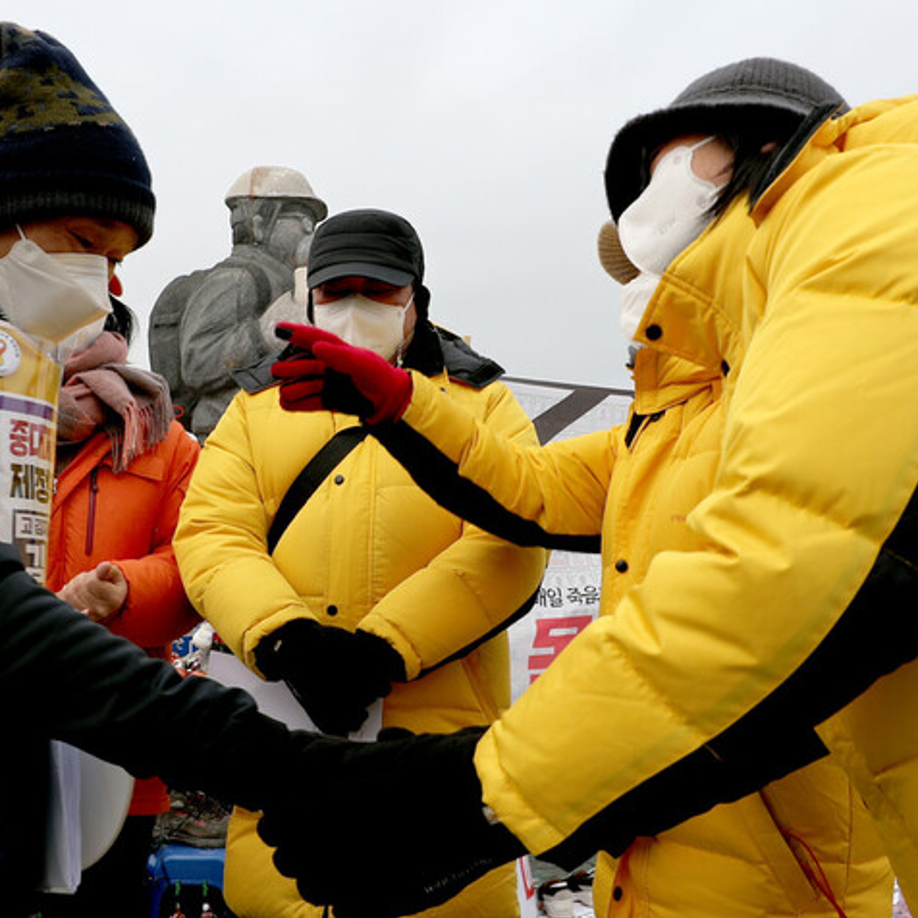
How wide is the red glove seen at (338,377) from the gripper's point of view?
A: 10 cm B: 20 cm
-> A
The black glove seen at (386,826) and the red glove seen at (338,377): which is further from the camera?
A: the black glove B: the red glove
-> B
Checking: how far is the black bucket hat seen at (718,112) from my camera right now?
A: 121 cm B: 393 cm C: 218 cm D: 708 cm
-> A
